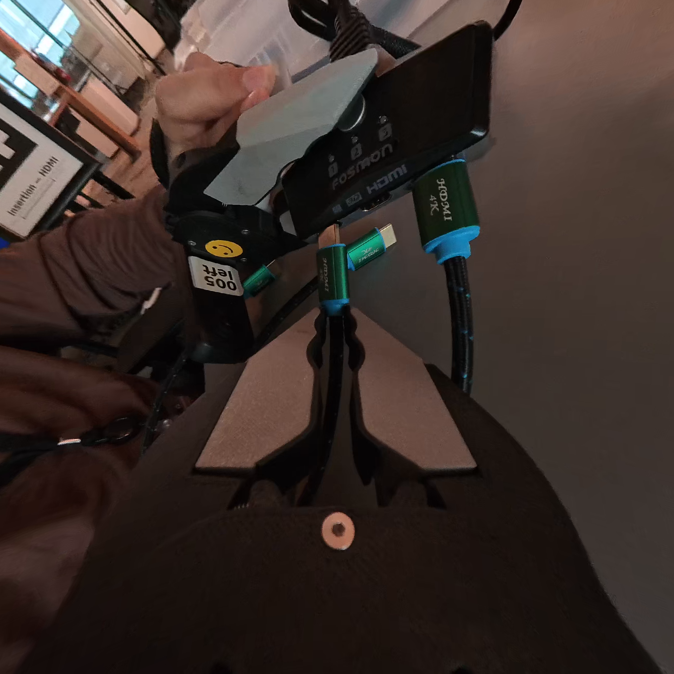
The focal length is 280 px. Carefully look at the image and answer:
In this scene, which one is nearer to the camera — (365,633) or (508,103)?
(365,633)

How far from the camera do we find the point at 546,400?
12.4 centimetres

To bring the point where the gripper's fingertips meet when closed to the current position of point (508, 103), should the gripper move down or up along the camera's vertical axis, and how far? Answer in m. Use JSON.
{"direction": "up", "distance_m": 0.145}

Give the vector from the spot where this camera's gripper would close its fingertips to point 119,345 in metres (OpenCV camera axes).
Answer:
(-0.386, 0.030, 0.349)

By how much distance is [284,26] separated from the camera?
0.248m

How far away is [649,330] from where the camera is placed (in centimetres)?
11.5

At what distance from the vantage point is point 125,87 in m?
4.811

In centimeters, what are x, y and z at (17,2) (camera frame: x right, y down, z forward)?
(-424.8, -444.9, 376.3)

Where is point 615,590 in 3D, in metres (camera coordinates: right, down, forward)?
(0.094, 0.086, 0.095)

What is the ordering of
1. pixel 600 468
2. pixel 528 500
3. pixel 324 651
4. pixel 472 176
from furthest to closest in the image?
1. pixel 472 176
2. pixel 600 468
3. pixel 528 500
4. pixel 324 651

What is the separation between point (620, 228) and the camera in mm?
133

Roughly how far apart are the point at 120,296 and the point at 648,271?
49.0 cm

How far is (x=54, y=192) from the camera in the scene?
0.595m

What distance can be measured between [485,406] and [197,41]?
48.93 inches

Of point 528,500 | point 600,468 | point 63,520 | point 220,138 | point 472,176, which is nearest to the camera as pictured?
point 528,500

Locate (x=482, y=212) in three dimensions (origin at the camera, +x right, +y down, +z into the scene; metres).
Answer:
(0.089, -0.076, 0.173)

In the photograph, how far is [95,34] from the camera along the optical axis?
4.213 metres

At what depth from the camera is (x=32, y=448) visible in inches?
10.85

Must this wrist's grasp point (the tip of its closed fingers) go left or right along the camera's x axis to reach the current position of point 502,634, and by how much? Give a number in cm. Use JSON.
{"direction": "right", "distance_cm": 2.4}

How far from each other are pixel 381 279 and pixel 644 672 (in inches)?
6.91

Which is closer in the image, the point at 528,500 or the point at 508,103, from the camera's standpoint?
the point at 528,500

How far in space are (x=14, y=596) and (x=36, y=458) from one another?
0.365 ft

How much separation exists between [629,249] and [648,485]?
99 mm

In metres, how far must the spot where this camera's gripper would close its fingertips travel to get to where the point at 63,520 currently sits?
0.307

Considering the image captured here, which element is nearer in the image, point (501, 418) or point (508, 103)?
point (501, 418)

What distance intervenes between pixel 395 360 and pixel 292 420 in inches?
1.64

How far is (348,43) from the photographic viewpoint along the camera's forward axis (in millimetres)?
124
